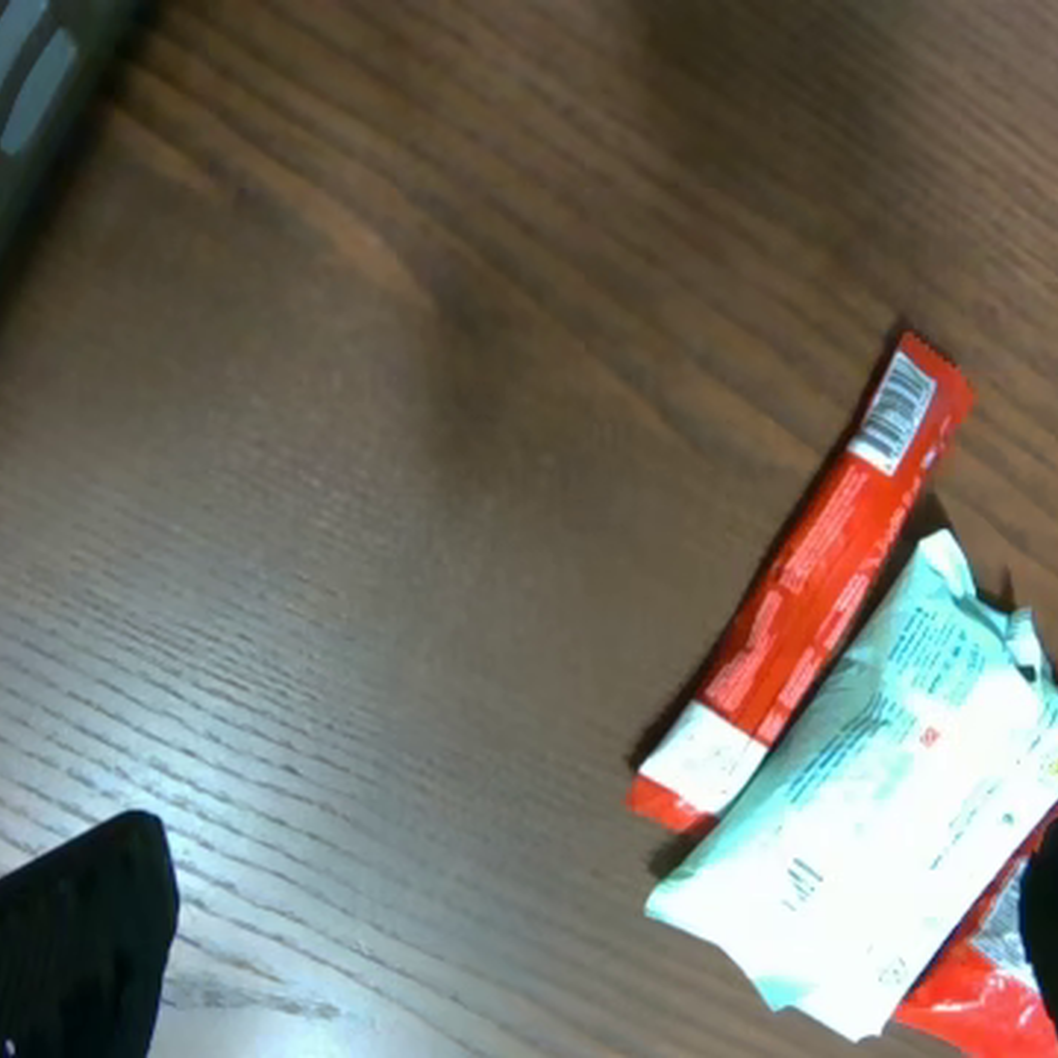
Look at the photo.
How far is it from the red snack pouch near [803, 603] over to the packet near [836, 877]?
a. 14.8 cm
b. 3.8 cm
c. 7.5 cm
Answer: c
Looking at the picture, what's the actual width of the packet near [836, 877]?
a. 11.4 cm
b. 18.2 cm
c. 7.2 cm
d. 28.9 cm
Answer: c
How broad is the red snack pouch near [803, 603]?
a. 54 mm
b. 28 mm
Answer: b
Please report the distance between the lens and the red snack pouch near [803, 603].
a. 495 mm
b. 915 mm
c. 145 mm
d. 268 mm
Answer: d
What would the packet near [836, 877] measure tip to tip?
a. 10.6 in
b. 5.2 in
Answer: b
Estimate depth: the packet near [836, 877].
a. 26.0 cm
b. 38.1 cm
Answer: a
